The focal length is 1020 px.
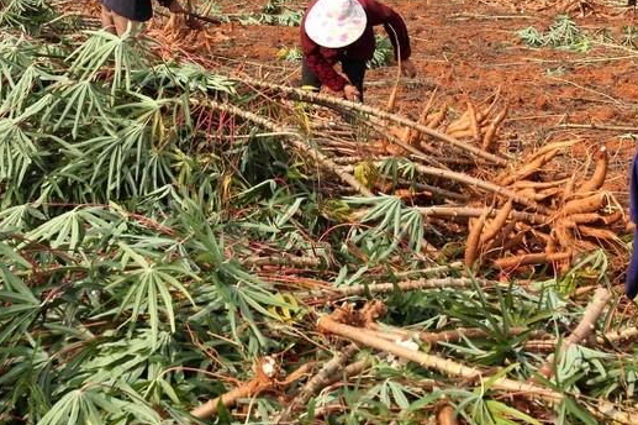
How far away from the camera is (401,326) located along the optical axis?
9.91 feet

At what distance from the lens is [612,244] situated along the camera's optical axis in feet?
12.6

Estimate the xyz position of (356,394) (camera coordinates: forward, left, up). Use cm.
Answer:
(256, -9, -44)

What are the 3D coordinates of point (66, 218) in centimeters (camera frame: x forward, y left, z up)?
(329, 81, -2)

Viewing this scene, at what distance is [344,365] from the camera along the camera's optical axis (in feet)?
9.02

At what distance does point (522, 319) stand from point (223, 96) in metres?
1.74

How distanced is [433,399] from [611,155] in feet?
12.6

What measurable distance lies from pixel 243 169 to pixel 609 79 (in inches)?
220

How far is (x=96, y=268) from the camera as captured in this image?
3.07 m

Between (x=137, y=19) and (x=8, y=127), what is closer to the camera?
(x=8, y=127)

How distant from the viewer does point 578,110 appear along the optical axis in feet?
24.6

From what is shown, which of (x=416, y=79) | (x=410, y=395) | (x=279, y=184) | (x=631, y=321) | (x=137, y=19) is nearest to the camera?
(x=410, y=395)

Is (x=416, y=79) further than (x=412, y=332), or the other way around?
(x=416, y=79)

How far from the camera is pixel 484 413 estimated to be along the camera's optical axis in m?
2.38

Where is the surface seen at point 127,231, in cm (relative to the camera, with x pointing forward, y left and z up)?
(329, 62, -6)

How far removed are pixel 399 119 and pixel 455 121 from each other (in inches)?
14.3

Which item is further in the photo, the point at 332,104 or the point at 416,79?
the point at 416,79

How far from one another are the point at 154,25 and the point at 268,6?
19.0 ft

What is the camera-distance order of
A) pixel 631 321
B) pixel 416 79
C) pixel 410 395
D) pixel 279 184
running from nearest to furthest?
1. pixel 410 395
2. pixel 631 321
3. pixel 279 184
4. pixel 416 79

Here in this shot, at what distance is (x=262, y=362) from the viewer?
8.71 feet

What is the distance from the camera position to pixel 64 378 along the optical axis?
9.44ft

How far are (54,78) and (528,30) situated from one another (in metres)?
7.87

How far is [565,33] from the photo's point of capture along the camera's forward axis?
35.0 feet
